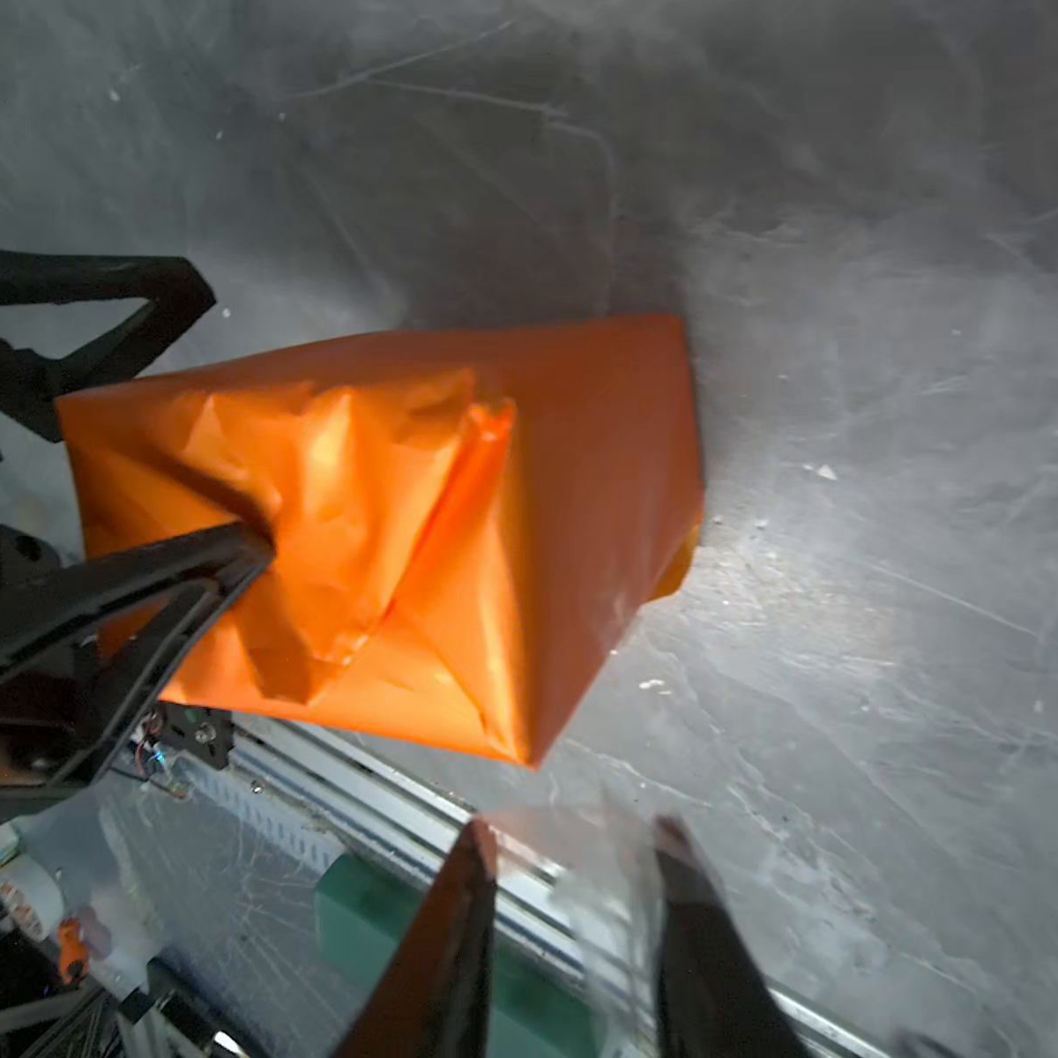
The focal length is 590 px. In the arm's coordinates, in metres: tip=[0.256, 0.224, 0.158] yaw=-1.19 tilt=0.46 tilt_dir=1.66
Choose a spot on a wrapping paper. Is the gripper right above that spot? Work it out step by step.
Wrapping paper: pixel (465, 475)
Going straight down, the gripper lands at: (728, 536)
Offset right in the picture ≈ -0.025 m
Offset up in the picture ≈ 0.051 m
Picture right, in the arm's axes = (cos(yaw), sin(yaw)) = (cos(-1.19), sin(-1.19)) = (0.372, -0.928)
Picture up, in the arm's axes = (-sin(yaw), cos(yaw)) = (0.928, 0.372)
Move = offset right × picture right + offset up × picture up = -0.025 × (0.372, -0.928) + 0.051 × (0.928, 0.372) = (0.038, 0.042) m
New position = tip + move = (0.256, 0.224) + (0.038, 0.042) = (0.294, 0.266) m
Length of the move = √(0.038² + 0.042²) = 0.057 m
Lined up (within 0.02 m)? 0.057 ≥ 0.02, so no
